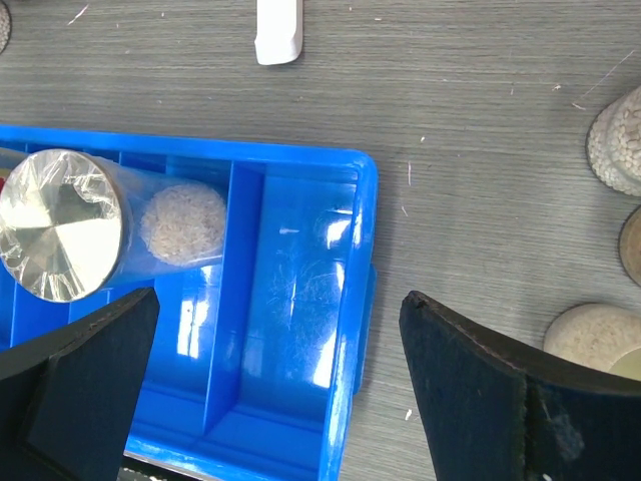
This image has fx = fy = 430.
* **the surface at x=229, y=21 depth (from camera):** 0.332 m.
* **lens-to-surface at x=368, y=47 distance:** 0.313 m.
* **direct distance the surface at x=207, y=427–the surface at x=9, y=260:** 0.163 m.
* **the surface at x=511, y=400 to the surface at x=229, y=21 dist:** 0.338 m.
